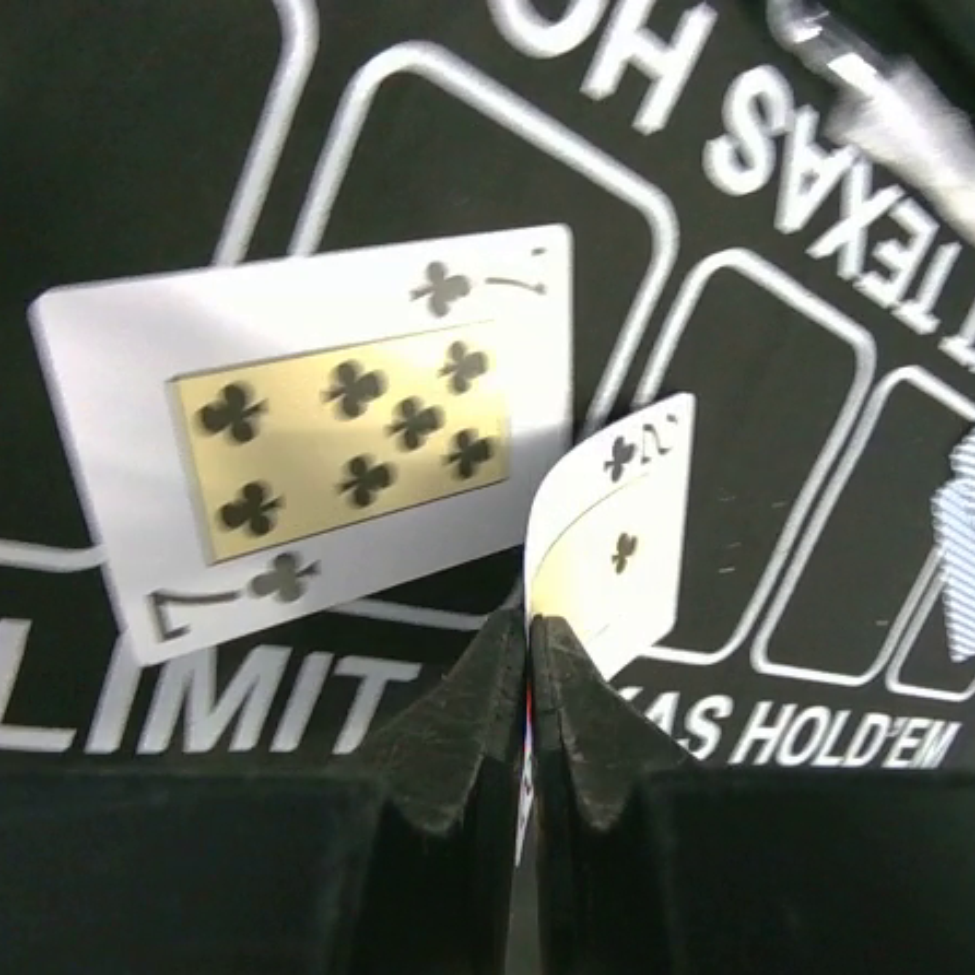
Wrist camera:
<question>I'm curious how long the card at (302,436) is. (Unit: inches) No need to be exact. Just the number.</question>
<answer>3</answer>
